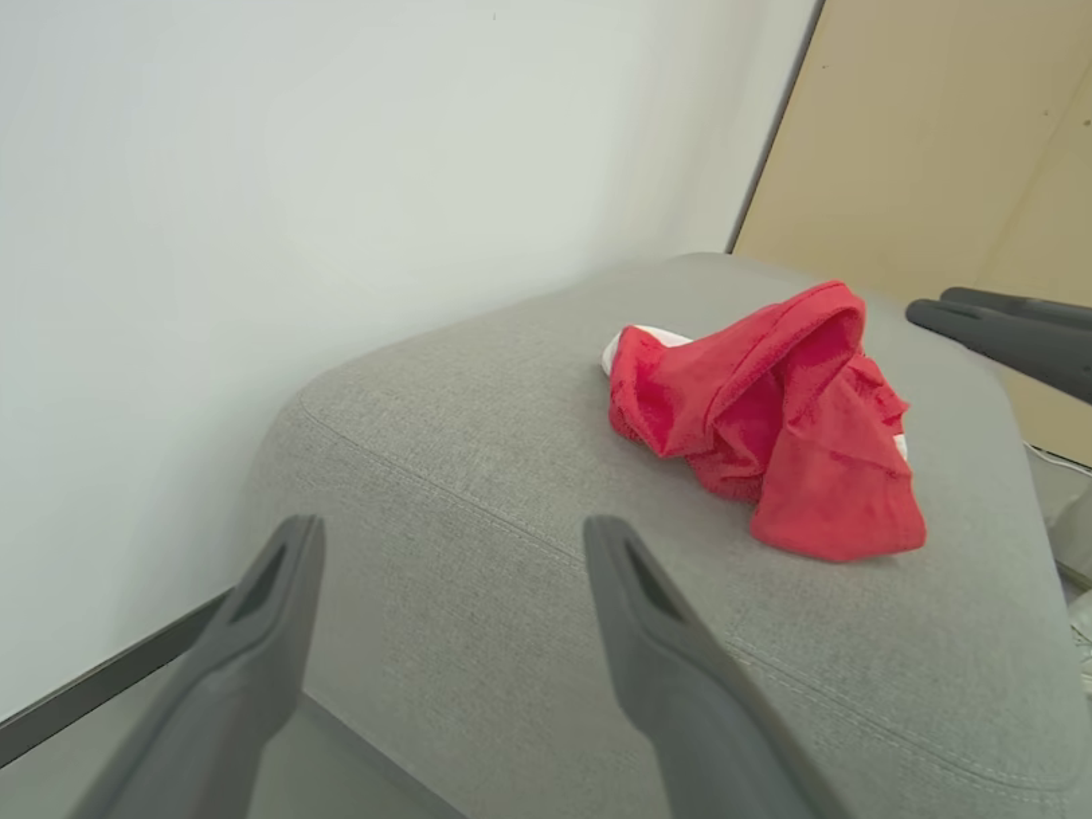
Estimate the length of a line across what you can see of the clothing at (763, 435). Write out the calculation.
True span ≈ 12.7 cm
Edge pixels: (738, 322), (788, 549)
Apparent span = √((788 − 738)² + (549 − 322)²) = 232 px
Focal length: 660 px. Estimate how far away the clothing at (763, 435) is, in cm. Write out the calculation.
Distance = focal length × true span / apparent span = 660 × 12.7 / 232 = 36.1 cm
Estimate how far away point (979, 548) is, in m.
0.394
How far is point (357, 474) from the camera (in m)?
0.425
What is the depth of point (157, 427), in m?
0.513
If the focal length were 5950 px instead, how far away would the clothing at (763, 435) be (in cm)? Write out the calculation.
Distance = focal length × true span / apparent span = 5950 × 12.7 / 232 = 325.7 cm
